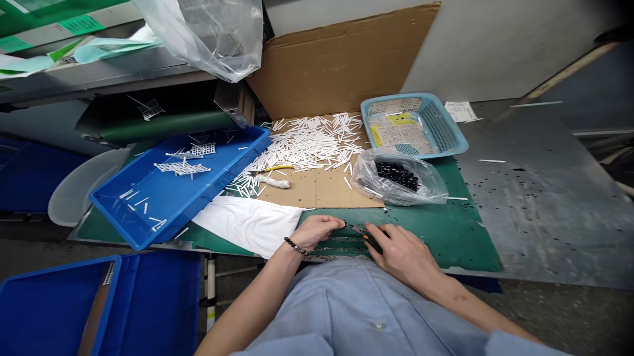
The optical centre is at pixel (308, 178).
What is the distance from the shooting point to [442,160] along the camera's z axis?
1.434 ft

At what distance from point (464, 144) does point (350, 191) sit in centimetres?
30.6

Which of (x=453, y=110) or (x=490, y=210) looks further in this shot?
(x=453, y=110)

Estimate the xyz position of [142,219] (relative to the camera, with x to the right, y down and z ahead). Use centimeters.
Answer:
(-56.2, 18.5, 53.4)

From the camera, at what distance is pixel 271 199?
1.523 ft

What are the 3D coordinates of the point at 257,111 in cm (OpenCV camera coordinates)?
(-20.0, -36.0, 62.7)

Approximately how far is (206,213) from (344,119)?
2.010 ft

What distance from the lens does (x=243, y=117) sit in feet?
1.411

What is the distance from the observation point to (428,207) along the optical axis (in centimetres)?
38.9

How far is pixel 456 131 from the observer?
1.292 ft

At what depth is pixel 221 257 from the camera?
4.424 ft

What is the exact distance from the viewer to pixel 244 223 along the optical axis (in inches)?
17.52

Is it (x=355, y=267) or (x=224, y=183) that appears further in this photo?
(x=224, y=183)

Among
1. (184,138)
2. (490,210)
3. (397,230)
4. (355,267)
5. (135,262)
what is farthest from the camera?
(184,138)

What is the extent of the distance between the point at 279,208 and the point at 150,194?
0.510 meters

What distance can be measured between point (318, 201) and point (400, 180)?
0.218m

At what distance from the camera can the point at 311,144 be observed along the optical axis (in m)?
0.526

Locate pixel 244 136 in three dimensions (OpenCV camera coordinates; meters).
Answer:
(-0.243, -0.215, 0.602)

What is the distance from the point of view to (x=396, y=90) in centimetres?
46.0

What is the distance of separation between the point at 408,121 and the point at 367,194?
0.354 metres

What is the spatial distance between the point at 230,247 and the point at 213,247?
2.19 inches

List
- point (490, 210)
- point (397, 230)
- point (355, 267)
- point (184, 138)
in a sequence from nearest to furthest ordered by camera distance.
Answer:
point (355, 267), point (397, 230), point (490, 210), point (184, 138)

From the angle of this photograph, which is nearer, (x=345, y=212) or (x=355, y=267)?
(x=355, y=267)
